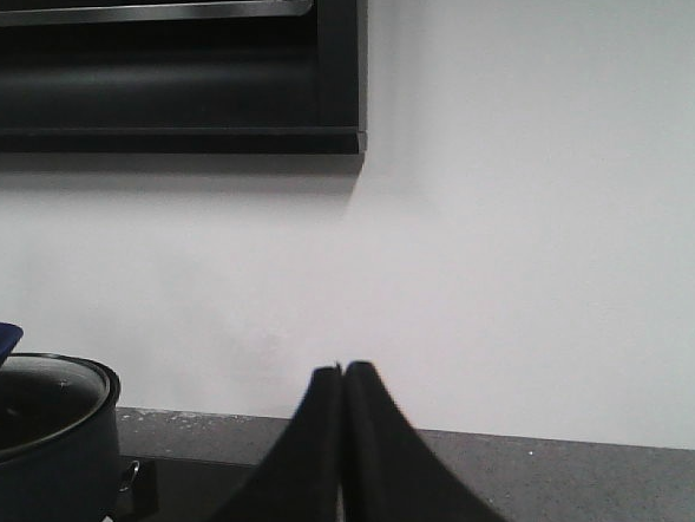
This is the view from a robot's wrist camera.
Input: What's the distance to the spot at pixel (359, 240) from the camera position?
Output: The depth is 24 inches.
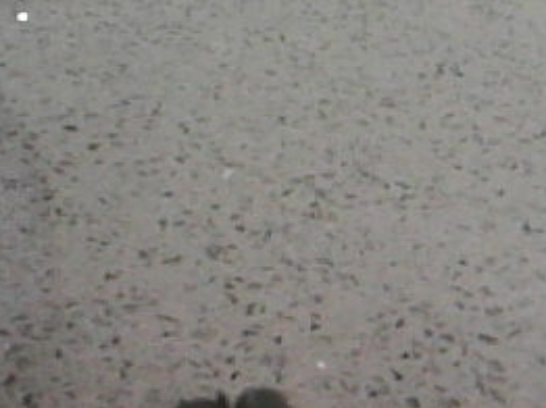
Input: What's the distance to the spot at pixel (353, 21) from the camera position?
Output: The depth is 11 inches.
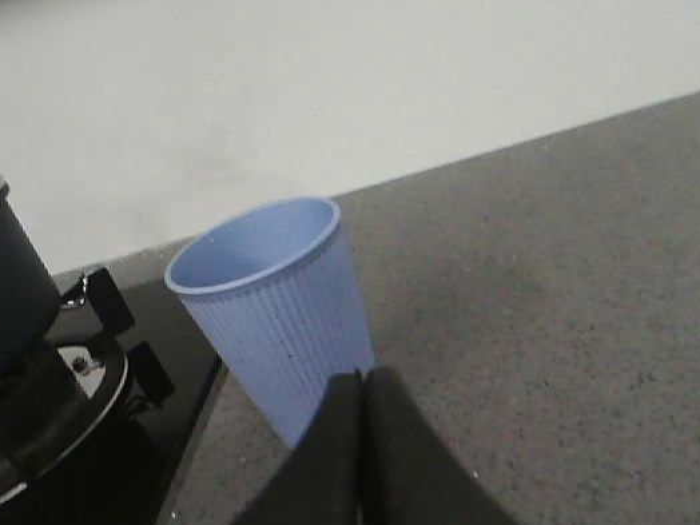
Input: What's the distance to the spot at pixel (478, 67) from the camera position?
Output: The depth is 22 inches.
